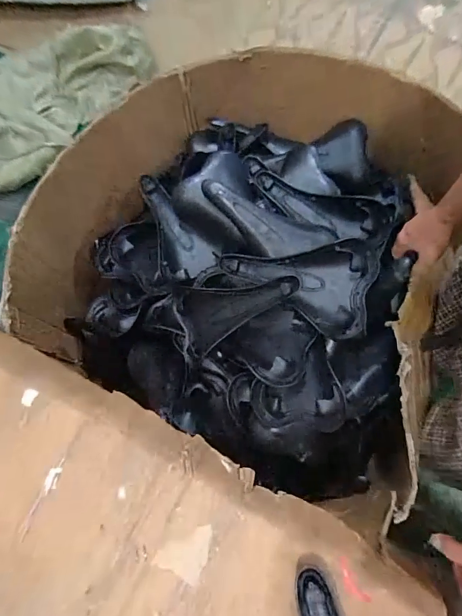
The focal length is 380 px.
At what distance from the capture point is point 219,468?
1.546 ft

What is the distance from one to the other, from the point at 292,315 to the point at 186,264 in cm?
23.9

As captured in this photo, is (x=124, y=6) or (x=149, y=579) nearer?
(x=149, y=579)

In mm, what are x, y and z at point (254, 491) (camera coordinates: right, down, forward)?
(29, 228, 469)

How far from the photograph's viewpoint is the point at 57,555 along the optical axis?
432mm

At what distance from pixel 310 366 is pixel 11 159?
122.7 centimetres

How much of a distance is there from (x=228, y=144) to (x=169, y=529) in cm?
71.9

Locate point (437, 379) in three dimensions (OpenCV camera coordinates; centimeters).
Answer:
(41.4, 14.4, 76.1)

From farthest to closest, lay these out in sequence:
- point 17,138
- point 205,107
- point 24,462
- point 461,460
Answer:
1. point 17,138
2. point 205,107
3. point 461,460
4. point 24,462

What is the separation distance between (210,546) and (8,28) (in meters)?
1.899

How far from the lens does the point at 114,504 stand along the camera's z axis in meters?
0.446

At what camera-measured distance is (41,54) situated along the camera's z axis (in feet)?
4.177

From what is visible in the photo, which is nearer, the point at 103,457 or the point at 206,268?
the point at 103,457

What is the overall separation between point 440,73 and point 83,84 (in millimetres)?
1300

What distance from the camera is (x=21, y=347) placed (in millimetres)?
537

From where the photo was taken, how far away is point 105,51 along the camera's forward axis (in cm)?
130.3

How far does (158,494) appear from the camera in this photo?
44.7cm

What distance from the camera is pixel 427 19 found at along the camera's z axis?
155.6 cm

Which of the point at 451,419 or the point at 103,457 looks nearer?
the point at 103,457

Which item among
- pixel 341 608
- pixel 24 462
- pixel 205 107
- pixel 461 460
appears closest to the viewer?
pixel 341 608

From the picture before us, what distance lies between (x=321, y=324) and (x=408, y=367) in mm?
144

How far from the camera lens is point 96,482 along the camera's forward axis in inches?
17.88

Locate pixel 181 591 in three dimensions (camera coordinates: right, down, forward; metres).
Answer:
(-0.055, 0.313, 0.419)
